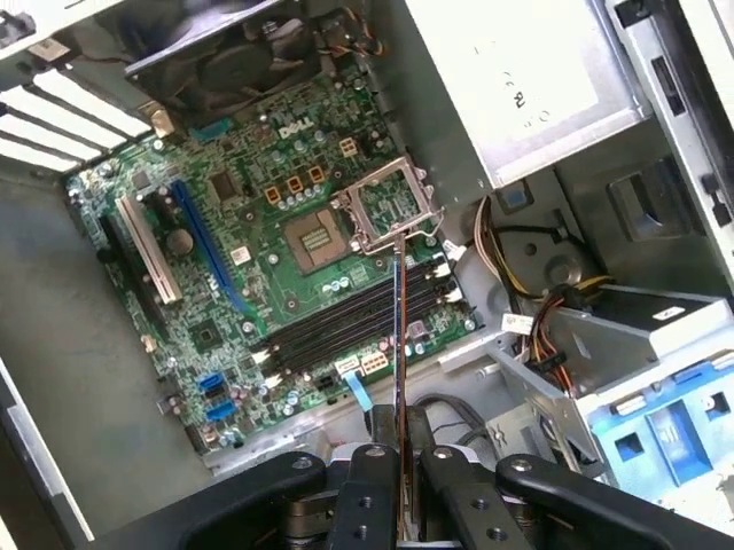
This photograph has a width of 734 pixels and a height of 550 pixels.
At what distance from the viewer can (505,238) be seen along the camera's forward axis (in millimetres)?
361

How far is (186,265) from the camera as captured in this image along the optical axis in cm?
35.1

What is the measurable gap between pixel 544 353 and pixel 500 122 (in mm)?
195

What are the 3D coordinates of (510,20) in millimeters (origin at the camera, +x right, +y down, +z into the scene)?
(65, -118, 203)

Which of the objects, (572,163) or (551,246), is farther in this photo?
(551,246)

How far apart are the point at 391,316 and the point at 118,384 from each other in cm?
19.9

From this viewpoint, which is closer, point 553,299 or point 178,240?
point 553,299

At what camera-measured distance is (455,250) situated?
0.35 metres

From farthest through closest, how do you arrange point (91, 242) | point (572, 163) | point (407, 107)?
point (91, 242)
point (572, 163)
point (407, 107)

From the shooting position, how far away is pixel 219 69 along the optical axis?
0.24m

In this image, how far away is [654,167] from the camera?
0.21m

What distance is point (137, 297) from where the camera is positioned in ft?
1.14

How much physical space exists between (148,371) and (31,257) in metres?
0.12

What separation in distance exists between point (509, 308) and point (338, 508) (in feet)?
1.00

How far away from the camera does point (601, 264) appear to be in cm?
34.9

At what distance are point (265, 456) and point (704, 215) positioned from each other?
1.065ft

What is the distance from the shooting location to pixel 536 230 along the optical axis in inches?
14.10

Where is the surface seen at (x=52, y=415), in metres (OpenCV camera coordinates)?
(-0.174, 0.074, 0.247)

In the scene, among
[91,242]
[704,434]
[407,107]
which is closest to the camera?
[704,434]

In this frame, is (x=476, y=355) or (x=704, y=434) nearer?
(x=704, y=434)

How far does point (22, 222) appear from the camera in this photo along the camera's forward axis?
0.29 meters

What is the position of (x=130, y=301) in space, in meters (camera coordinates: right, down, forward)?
(-0.187, 0.017, 0.353)

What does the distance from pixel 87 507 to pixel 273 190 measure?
9.10 inches
